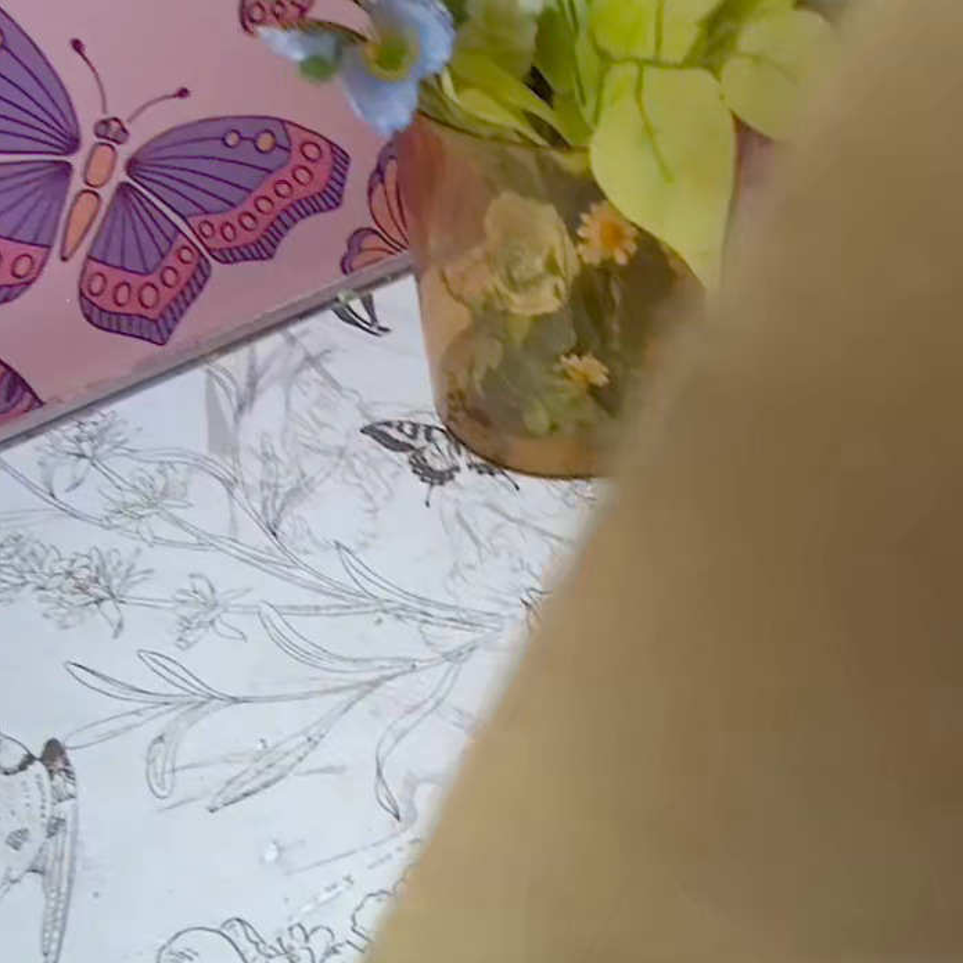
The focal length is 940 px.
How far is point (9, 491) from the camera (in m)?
0.458
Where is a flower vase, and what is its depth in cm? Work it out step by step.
Pixel: (552, 295)
Opposite edges: (536, 146), (582, 476)
Size in pixels = √((582 − 536)² + (476 − 146)²) = 333 px
Physical size ≈ 15.3 cm
Distance = focal length × physical size / size in pixels = 940 × 15.3 / 333 = 43.2 cm
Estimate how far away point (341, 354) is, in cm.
52.9
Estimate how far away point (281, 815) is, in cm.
35.2
